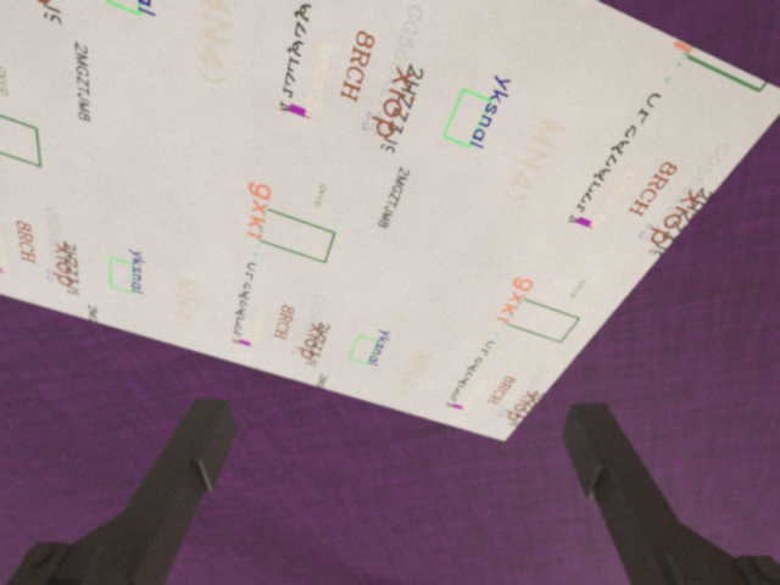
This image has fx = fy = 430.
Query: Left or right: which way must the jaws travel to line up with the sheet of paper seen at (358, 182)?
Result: Left
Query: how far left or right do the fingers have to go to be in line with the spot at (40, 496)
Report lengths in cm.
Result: Left by 27.7 cm
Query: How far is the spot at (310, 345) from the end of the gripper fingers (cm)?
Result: 10.9 cm
